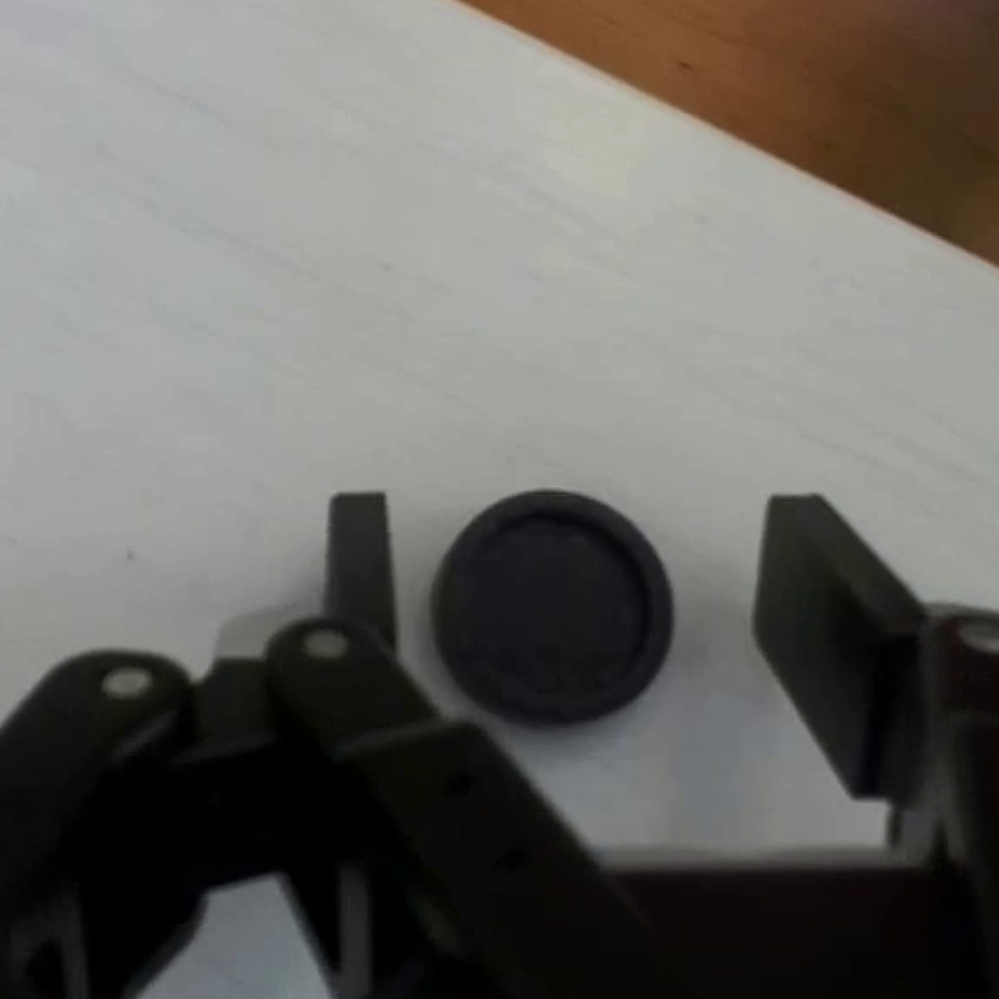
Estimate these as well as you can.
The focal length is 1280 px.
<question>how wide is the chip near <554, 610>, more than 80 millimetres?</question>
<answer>No</answer>
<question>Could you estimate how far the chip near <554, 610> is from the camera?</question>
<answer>Around 169 millimetres</answer>
